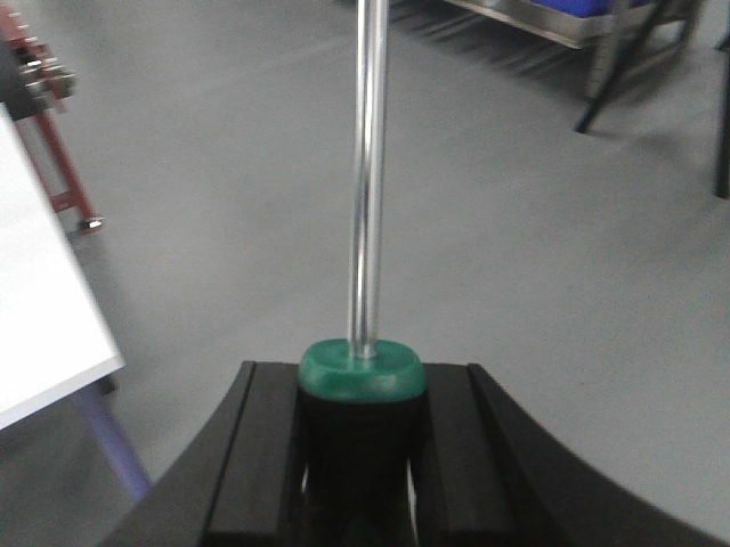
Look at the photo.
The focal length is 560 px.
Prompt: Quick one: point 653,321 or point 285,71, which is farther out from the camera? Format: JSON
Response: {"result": "point 285,71"}

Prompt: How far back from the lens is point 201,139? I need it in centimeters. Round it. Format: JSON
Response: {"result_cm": 232}

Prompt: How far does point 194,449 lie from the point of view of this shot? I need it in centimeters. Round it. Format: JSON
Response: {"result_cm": 9}

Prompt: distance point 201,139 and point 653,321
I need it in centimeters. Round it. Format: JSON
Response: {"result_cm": 177}

